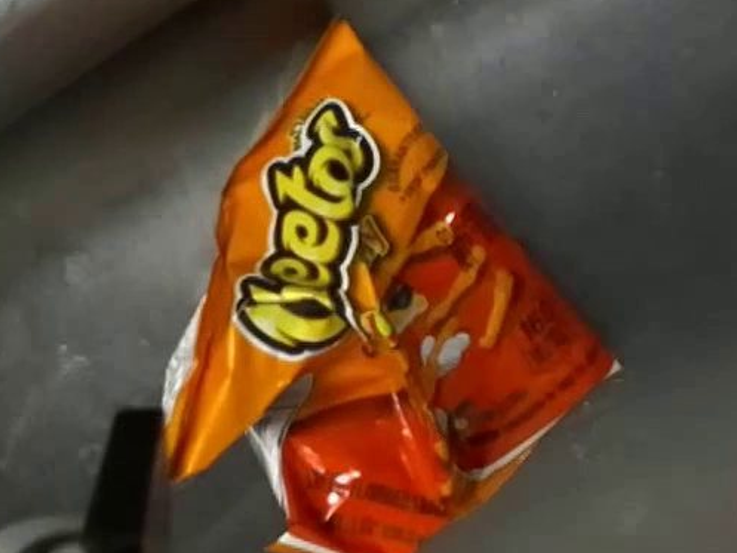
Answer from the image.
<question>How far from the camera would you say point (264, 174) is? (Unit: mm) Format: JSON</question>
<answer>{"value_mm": 256}</answer>
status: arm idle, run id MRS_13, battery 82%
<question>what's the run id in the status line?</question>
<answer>The run id is MRS_13.</answer>
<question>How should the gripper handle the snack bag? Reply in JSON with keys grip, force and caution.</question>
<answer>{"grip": "pinch a raised fold or edge of the bag", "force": "light", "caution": "thin flexible film can slip or tear, and any contents could be crushed"}</answer>
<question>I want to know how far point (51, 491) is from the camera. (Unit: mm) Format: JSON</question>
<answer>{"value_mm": 310}</answer>
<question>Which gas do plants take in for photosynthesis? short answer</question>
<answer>Carbon dioxide</answer>
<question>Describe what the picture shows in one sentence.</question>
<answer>A crumpled orange and red Cheetos bag lies on a smooth grey surface, with a dark gripper part visible at the lower left.</answer>
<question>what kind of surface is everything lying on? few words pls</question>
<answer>Smooth grey surface</answer>
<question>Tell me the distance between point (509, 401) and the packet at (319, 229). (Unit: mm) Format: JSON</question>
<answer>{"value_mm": 72}</answer>
